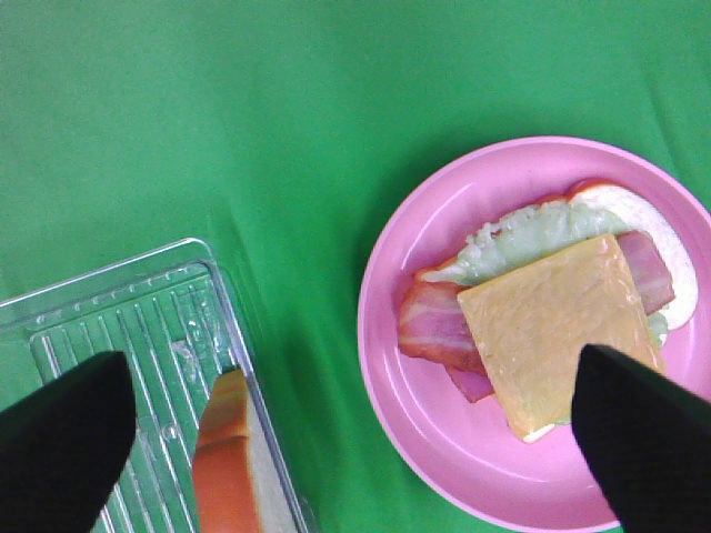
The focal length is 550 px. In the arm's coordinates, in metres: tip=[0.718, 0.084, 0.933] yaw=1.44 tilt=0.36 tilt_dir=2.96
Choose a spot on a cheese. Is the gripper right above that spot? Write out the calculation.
Cheese: at (531, 317)
Going straight down, the gripper lands at: (339, 295)
Error right in the image ~ 0.101 m
Error up in the image ~ -0.006 m
Image right, in the arm's axes = (cos(yaw), sin(yaw)) = (cos(1.44), sin(1.44)) = (0.130, 0.991)
Image up, in the arm's axes = (-sin(yaw), cos(yaw)) = (-0.991, 0.130)
Move = error right * image right + error up * image up = 0.101 * (0.130, 0.991) + (-0.006) * (-0.991, 0.130) = (0.019, 0.099) m
Goal = tip + move = (0.718, 0.084) + (0.019, 0.099) = (0.737, 0.183) m
Length of the move = sqrt(0.019**2 + 0.099**2) = 0.101 m
Lined up (within 0.02 m)? 0.101 >= 0.02, so no
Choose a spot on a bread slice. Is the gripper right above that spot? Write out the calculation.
Bread slice: at (240, 496)
Going straight down, the gripper lands at: (339, 295)
Error right in the image ~ -0.035 m
Error up in the image ~ -0.056 m
Image right, in the arm's axes = (cos(yaw), sin(yaw)) = (cos(1.44), sin(1.44)) = (0.130, 0.991)
Image up, in the arm's axes = (-sin(yaw), cos(yaw)) = (-0.991, 0.130)
Move = error right * image right + error up * image up = -0.035 * (0.130, 0.991) + (-0.056) * (-0.991, 0.130) = (0.051, -0.042) m
Goal = tip + move = (0.718, 0.084) + (0.051, -0.042) = (0.769, 0.042) m
Length of the move = sqrt(0.051**2 + (-0.042)**2) = 0.066 m
Lined up (within 0.02 m)? 0.066 >= 0.02, so no
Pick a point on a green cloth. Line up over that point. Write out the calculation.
Green cloth: at (264, 130)
Going straight down, the gripper lands at: (339, 295)
Error right in the image ~ -0.045 m
Error up in the image ~ 0.096 m
Image right, in the arm's axes = (cos(yaw), sin(yaw)) = (cos(1.44), sin(1.44)) = (0.130, 0.991)
Image up, in the arm's axes = (-sin(yaw), cos(yaw)) = (-0.991, 0.130)
Move = error right * image right + error up * image up = -0.045 * (0.130, 0.991) + 0.096 * (-0.991, 0.130) = (-0.101, -0.032) m
Goal = tip + move = (0.718, 0.084) + (-0.101, -0.032) = (0.617, 0.052) m
Length of the move = sqrt((-0.101)**2 + (-0.032)**2) = 0.106 m
Already lined up (within 0.02 m)? 0.106 >= 0.02, so no
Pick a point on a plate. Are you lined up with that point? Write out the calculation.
Plate: at (524, 488)
Going straight down, the gripper lands at: (339, 295)
Error right in the image ~ 0.104 m
Error up in the image ~ -0.102 m
Image right, in the arm's axes = (cos(yaw), sin(yaw)) = (cos(1.44), sin(1.44)) = (0.130, 0.991)
Image up, in the arm's axes = (-sin(yaw), cos(yaw)) = (-0.991, 0.130)
Move = error right * image right + error up * image up = 0.104 * (0.130, 0.991) + (-0.102) * (-0.991, 0.130) = (0.115, 0.090) m
Goal = tip + move = (0.718, 0.084) + (0.115, 0.090) = (0.833, 0.174) m
Length of the move = sqrt(0.115**2 + 0.090**2) = 0.146 m
Lined up (within 0.02 m)? 0.146 >= 0.02, so no
